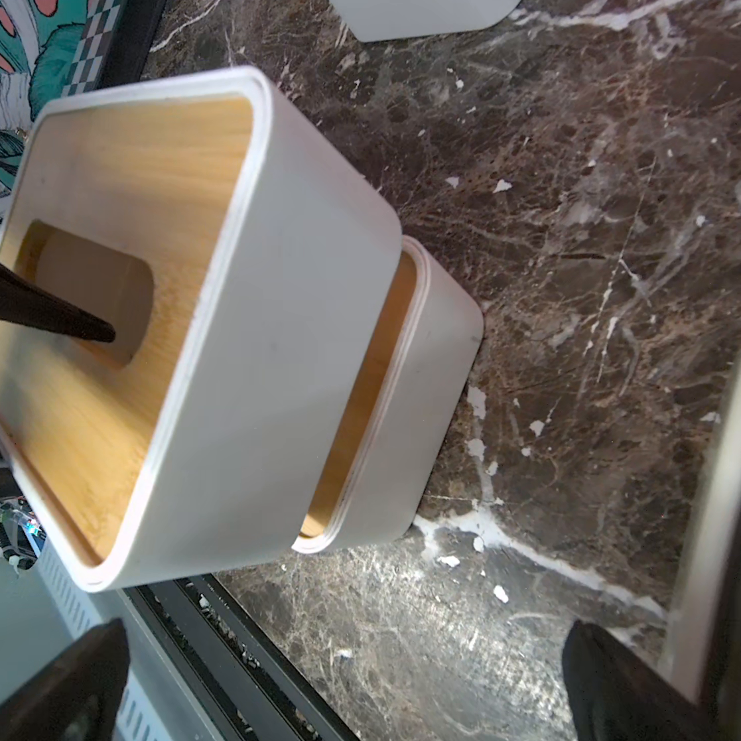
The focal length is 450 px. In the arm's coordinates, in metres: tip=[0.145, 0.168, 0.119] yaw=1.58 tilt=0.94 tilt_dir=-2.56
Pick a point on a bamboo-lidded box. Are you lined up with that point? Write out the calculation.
Bamboo-lidded box: at (194, 217)
Going straight down, the gripper lands at: (510, 590)
Error right in the image ≈ -0.022 m
Error up in the image ≈ 0.089 m
Image right, in the arm's axes = (cos(yaw), sin(yaw)) = (cos(1.58), sin(1.58)) = (-0.009, 1.000)
Image up, in the arm's axes = (-sin(yaw), cos(yaw)) = (-1.000, -0.009)
Move = error right · image right + error up · image up = -0.022 · (-0.009, 1.000) + 0.089 · (-1.000, -0.009) = (-0.089, -0.023) m
Goal = tip + move = (0.145, 0.168) + (-0.089, -0.023) = (0.056, 0.145) m
Length of the move = √((-0.089)² + (-0.023)²) = 0.092 m
Lined up (within 0.02 m)? 0.092 ≥ 0.02, so no
